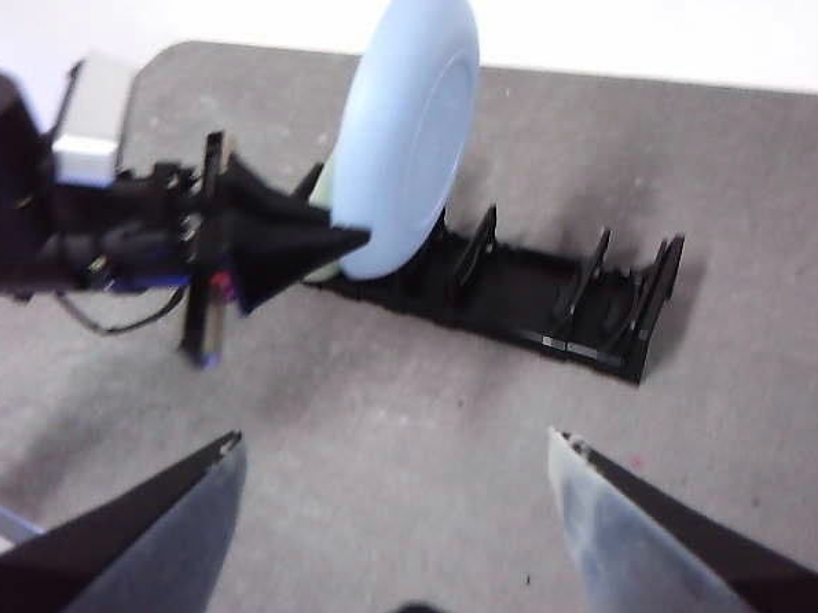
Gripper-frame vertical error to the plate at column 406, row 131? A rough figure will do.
The TCP, moving up or down in the gripper frame to center on the plate at column 406, row 131, needs to go 48 mm up.
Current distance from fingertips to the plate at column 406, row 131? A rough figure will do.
Straight-line range from the fingertips to the plate at column 406, row 131: 284 mm.
